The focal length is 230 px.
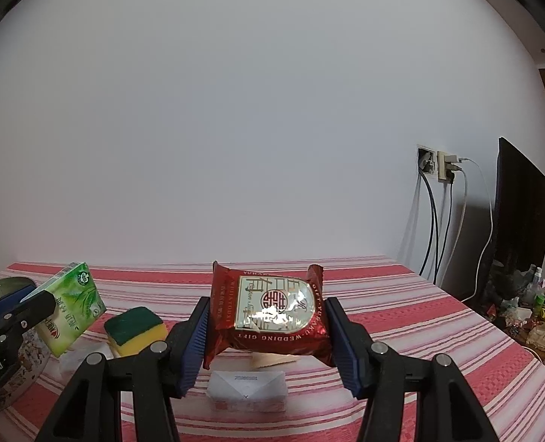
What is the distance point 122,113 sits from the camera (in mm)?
383

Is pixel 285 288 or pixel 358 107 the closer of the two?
pixel 285 288

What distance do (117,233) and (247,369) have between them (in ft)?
1.374

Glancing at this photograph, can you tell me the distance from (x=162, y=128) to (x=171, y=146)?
0.148 ft

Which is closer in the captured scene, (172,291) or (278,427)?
(278,427)

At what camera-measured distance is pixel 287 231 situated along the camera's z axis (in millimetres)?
513

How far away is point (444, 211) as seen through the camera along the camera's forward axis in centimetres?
59.5

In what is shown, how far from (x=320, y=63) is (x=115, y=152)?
494 millimetres

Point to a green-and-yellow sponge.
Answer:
(137,331)

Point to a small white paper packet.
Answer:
[248,391]

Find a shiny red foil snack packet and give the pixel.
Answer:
[270,312]

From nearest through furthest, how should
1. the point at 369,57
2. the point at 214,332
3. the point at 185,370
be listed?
the point at 185,370
the point at 214,332
the point at 369,57

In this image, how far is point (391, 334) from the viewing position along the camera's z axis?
27.6 cm

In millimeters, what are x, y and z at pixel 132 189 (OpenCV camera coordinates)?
(-296, -74, 429)

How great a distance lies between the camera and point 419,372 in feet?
0.182

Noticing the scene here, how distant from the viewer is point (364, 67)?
45.7cm

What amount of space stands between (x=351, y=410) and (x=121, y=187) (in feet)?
1.798

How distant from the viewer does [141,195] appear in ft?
1.431

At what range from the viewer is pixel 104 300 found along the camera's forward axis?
0.331m

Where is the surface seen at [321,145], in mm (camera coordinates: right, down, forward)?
(107, -166, 484)
